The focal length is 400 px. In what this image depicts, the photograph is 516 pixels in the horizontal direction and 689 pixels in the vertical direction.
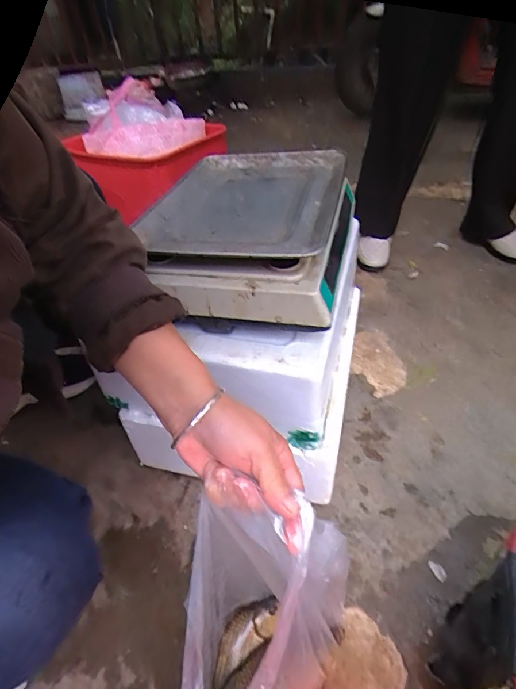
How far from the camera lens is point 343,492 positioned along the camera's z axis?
2.002 ft

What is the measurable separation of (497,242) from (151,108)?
2.933ft

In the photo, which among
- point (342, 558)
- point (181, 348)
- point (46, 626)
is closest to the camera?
point (46, 626)

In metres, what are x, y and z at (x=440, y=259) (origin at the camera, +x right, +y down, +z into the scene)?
(0.478, -0.222, 1.047)

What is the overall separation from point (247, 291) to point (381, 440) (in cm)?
38.9

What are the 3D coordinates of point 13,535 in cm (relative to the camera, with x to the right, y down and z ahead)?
(-14.9, 11.6, 24.4)

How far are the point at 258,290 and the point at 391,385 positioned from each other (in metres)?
0.435

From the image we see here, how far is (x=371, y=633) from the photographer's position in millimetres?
472

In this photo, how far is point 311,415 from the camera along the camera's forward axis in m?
0.460

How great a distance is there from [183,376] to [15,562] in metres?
0.158

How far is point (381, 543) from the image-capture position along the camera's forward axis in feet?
1.787

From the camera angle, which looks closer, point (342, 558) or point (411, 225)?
point (342, 558)

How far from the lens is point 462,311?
2.893 ft

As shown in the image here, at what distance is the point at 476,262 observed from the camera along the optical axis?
3.304 ft

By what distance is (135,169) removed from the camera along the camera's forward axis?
849 millimetres

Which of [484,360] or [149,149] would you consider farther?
[149,149]

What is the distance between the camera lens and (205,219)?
50.0 centimetres

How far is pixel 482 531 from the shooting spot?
547 millimetres

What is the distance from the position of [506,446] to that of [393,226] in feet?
2.727

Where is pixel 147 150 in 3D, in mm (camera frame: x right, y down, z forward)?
(-241, -423, 875)

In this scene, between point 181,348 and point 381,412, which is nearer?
point 181,348

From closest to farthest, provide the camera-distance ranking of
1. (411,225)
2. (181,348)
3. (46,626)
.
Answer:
(46,626) → (181,348) → (411,225)

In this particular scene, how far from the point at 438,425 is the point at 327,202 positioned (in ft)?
1.383
